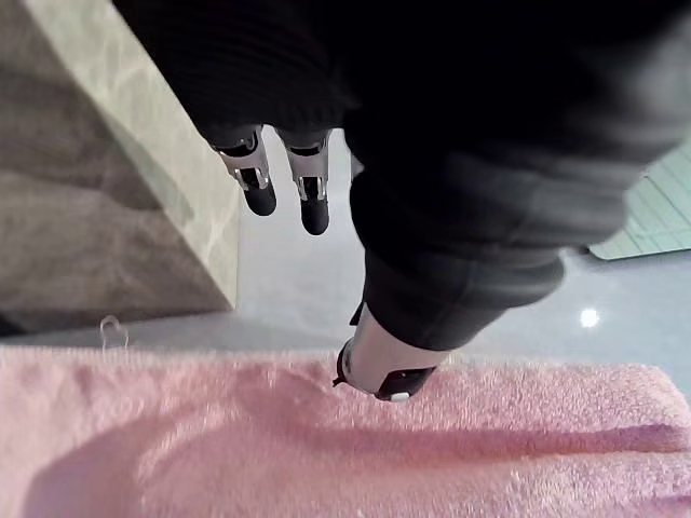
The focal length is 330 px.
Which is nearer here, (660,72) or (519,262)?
(660,72)

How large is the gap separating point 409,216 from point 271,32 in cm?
4.5

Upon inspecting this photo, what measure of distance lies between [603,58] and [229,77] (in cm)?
7.3

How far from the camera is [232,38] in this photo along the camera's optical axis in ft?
0.21

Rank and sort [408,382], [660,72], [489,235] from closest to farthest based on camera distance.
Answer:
[660,72], [489,235], [408,382]

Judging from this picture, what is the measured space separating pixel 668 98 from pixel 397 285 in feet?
0.18

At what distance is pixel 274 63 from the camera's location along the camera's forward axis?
0.07 meters

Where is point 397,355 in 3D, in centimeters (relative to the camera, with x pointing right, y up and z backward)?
(1.2, -2.5, -9.7)

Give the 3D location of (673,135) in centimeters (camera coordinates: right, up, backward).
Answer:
(5.3, 2.3, -5.3)

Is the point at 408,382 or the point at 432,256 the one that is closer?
the point at 432,256

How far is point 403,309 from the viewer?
0.274 ft

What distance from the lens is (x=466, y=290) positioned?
0.244 ft

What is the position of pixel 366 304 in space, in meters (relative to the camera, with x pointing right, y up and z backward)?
(0.003, -0.010, -0.096)

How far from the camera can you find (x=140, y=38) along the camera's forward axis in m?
0.07

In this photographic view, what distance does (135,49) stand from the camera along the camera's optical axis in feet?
0.53

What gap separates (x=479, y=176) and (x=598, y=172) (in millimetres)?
20

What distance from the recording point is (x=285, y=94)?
0.08m

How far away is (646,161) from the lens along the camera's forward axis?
57 mm

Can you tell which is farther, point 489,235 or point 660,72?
point 489,235

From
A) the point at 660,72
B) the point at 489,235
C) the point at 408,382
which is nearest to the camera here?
the point at 660,72

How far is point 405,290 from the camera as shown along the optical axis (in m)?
0.08

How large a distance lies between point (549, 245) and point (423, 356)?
0.05 m

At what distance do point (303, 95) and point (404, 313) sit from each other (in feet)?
0.19
